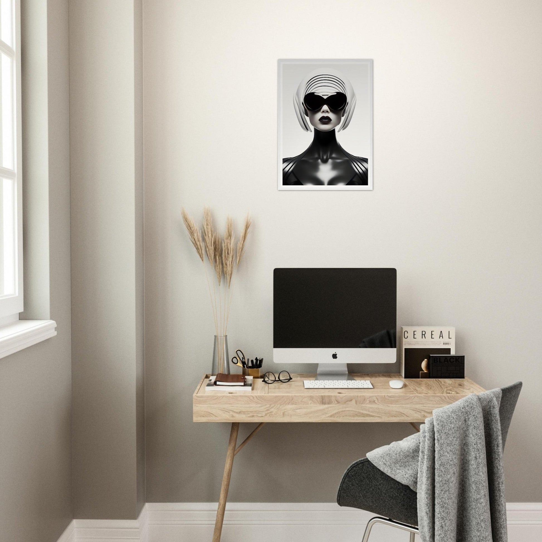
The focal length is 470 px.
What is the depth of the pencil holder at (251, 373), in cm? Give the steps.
Edge pixels: (242, 372), (260, 373)
Actual span across the view ≈ 8.2 cm
Apparent span = √((260 − 242)² + (373 − 372)²) = 18 px
Depth = focal length × actual span ÷ apparent span = 470 × 8.2 ÷ 18 = 214.1 cm
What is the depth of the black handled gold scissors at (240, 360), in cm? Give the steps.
Edge pixels: (239, 349), (239, 366)
Actual span across the view ≈ 7.9 cm
Apparent span = 366 − 349 = 17 px
Depth = focal length × actual span ÷ apparent span = 470 × 7.9 ÷ 17 = 218.4 cm
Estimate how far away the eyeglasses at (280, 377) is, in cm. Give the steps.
Edge pixels: (263, 378), (291, 376)
Actual span across the view ≈ 12.9 cm
Apparent span = √((291 − 263)² + (378 − 376)²) = 28 px
Depth = focal length × actual span ÷ apparent span = 470 × 12.9 ÷ 28 = 216.5 cm
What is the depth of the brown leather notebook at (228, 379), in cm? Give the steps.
Edge pixels: (215, 378), (246, 379)
Actual span across the view ≈ 13.4 cm
Apparent span = √((246 − 215)² + (379 − 378)²) = 31 px
Depth = focal length × actual span ÷ apparent span = 470 × 13.4 ÷ 31 = 203.2 cm
